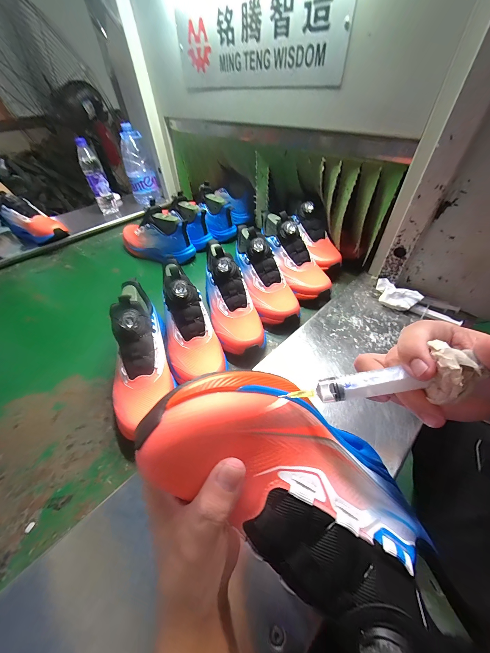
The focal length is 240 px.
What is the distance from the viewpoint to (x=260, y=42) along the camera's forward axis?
0.461m

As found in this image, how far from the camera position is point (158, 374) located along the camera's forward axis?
0.372 metres

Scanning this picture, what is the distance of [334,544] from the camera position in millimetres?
138

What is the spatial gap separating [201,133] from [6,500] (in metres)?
0.965

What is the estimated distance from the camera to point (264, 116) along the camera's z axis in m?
0.599

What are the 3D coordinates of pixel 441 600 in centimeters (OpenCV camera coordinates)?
(13.4, 18.8, 16.1)

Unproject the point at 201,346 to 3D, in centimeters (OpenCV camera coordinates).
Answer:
(-7.6, 3.5, 41.4)

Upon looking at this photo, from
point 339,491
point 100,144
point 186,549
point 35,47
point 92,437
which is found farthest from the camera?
point 100,144

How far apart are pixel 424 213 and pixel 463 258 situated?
12.3 cm

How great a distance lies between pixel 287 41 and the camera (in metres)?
0.430

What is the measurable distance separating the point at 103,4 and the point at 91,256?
0.665 meters

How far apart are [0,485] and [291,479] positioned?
1.424 feet

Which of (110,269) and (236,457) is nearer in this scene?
(236,457)

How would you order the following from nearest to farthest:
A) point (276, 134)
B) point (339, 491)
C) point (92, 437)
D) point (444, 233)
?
1. point (339, 491)
2. point (92, 437)
3. point (444, 233)
4. point (276, 134)

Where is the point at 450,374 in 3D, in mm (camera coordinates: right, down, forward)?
(112, 26, 128)

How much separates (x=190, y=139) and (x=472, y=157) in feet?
2.530

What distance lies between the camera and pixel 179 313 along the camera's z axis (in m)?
0.416

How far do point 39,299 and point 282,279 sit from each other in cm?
69.5

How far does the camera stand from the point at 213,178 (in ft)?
2.856

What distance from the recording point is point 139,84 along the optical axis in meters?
0.738

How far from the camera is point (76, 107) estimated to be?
1.061 m

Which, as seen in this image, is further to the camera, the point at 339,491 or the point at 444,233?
the point at 444,233

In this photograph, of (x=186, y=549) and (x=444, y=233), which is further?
(x=444, y=233)
